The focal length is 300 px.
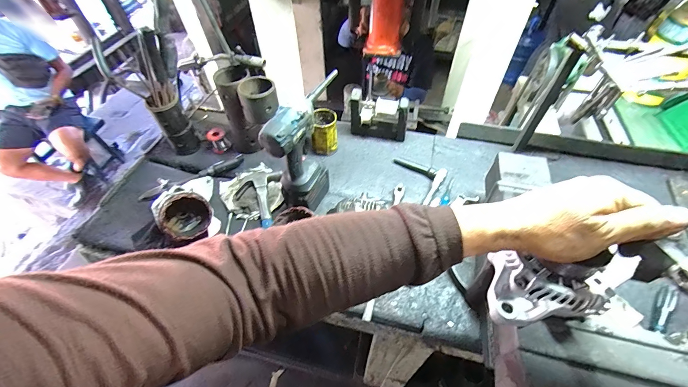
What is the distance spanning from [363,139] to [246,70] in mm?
367

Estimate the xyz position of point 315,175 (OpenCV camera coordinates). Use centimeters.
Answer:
(-6.6, -4.1, 68.7)

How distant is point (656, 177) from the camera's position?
2.526 ft

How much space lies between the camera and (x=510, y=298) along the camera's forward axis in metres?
0.34

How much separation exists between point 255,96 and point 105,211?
467 mm

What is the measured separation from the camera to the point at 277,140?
1.730 feet

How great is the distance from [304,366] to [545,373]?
106.4 centimetres

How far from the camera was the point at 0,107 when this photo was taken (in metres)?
1.38

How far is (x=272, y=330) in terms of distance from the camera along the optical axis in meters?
0.28

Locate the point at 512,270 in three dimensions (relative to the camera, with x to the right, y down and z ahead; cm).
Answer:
(18.7, 8.5, 33.5)

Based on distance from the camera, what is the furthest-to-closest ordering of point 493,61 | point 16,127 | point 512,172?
point 16,127, point 493,61, point 512,172

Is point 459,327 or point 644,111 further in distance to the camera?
point 644,111

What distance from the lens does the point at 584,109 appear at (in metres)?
0.65

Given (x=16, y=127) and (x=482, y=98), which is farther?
(x=16, y=127)

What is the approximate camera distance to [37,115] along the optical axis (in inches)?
53.81

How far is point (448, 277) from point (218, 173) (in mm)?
635

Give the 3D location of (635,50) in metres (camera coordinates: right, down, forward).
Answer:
(0.570, -0.279, 0.589)

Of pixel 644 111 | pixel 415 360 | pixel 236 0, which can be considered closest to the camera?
pixel 415 360

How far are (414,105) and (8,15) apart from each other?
7.583 ft

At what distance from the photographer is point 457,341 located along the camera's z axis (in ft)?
1.91

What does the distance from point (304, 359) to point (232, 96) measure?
3.331 ft

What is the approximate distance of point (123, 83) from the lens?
1.95 meters

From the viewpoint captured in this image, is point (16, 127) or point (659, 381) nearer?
point (659, 381)
